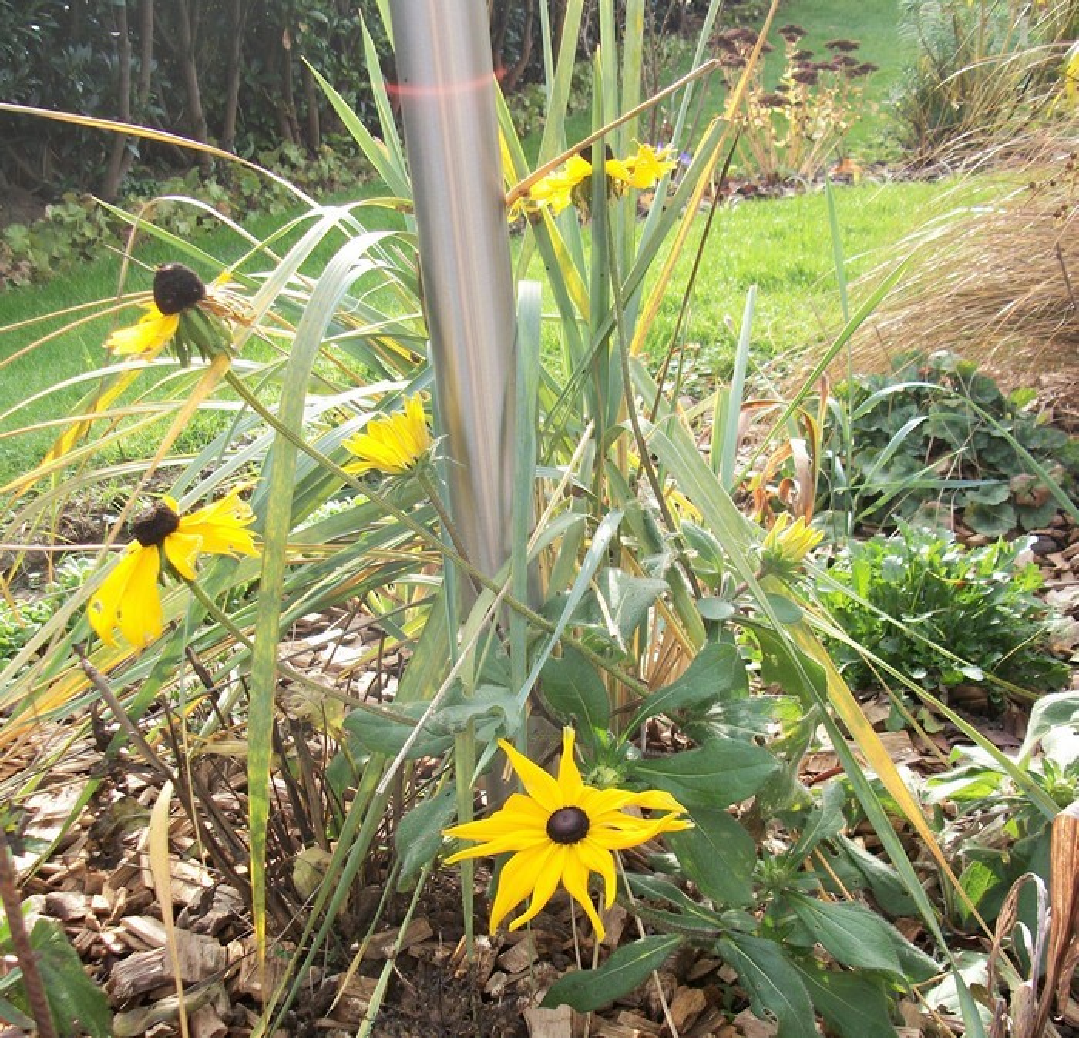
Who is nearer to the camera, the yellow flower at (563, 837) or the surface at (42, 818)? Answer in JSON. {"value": "yellow flower at (563, 837)"}
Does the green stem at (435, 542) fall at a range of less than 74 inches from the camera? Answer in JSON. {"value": true}
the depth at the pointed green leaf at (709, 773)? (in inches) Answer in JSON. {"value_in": 31}
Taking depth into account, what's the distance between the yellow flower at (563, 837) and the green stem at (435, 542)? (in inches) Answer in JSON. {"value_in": 6}
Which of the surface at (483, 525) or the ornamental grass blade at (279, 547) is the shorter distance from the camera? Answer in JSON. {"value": "ornamental grass blade at (279, 547)"}
